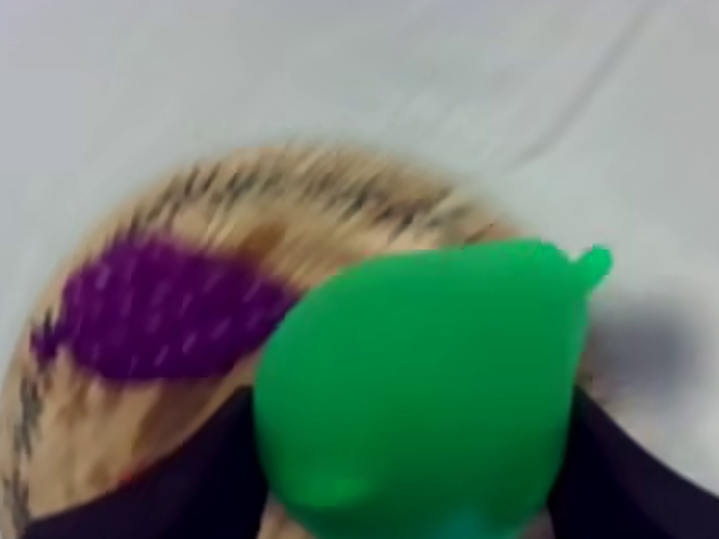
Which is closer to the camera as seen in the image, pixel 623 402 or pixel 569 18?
pixel 623 402

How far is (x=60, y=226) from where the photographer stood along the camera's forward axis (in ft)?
1.17

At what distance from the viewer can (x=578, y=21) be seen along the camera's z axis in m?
0.35

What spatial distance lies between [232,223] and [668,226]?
227mm

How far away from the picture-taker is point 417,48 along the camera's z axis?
359mm

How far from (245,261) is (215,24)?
191 mm

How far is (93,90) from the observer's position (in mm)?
396

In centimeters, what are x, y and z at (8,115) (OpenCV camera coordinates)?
(-26.7, -11.4, 40.6)

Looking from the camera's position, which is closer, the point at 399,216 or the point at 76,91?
the point at 399,216

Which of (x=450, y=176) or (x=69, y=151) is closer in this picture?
(x=450, y=176)

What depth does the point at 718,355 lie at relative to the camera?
0.26 m

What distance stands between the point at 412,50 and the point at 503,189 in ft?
0.36

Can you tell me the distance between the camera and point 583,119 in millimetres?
322

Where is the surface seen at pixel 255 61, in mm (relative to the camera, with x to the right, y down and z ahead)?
(-68, -131, 376)

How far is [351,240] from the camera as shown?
0.31 m

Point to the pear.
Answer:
[420, 387]

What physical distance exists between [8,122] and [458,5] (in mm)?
332

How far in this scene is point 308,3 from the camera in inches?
15.28
